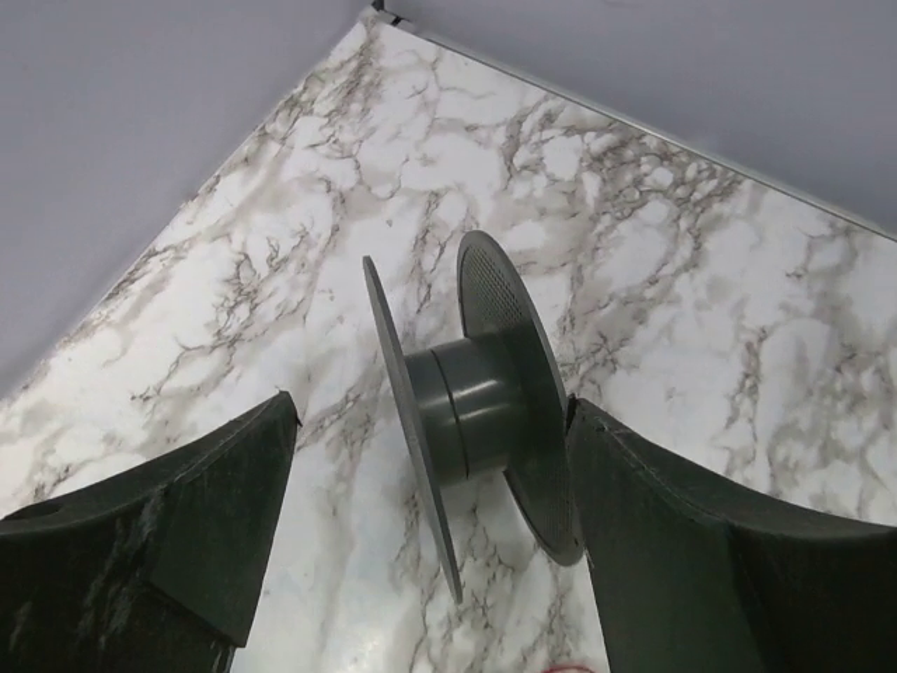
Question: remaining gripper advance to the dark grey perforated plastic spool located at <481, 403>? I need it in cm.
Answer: around 7.6 cm

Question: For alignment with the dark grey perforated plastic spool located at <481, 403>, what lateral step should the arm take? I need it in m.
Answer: 0.021 m right

